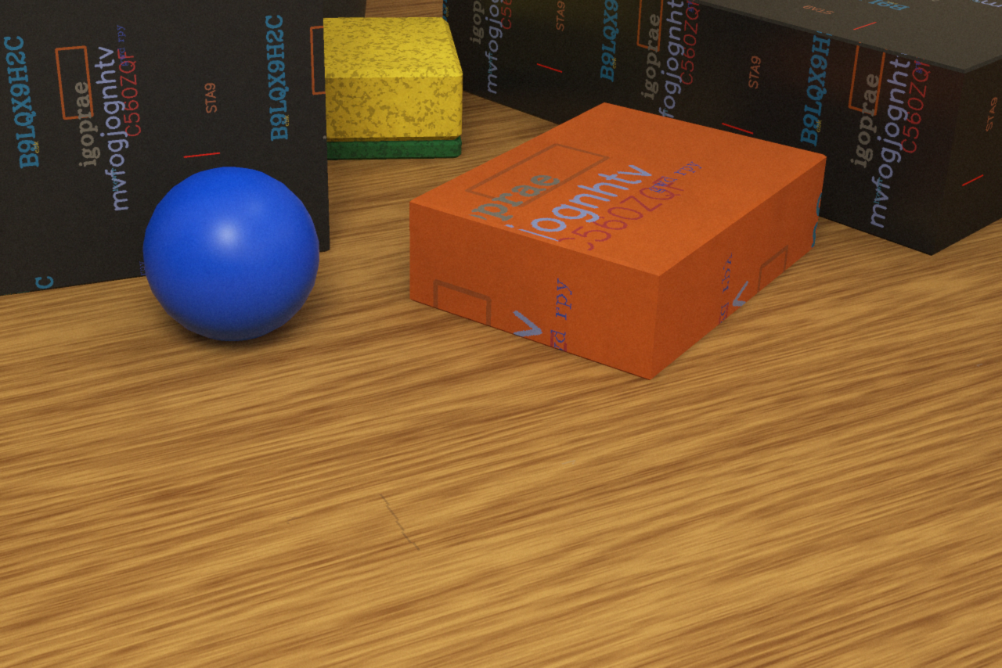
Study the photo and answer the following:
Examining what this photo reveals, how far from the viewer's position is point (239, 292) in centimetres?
35.1

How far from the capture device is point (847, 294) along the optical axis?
0.408 metres

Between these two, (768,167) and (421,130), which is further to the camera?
(421,130)

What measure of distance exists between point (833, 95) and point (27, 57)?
22.4 centimetres

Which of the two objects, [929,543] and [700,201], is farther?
[700,201]

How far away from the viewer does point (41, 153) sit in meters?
0.380

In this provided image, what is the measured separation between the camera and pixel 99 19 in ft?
1.215

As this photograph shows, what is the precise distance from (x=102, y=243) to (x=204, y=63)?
55 mm

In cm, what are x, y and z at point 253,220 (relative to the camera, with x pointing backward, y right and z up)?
(-35.1, -5.8, 2.7)

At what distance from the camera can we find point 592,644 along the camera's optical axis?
10.81 inches

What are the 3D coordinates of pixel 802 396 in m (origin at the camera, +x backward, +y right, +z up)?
(-0.357, 0.072, -0.015)

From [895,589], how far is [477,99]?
298mm

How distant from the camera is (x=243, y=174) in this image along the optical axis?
1.182 ft

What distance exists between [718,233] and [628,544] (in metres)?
0.100

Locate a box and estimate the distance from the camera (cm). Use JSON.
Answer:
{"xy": [615, 235], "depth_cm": 36.6}

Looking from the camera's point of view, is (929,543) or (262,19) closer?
(929,543)

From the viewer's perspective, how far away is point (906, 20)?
447 millimetres

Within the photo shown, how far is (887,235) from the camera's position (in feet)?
1.441
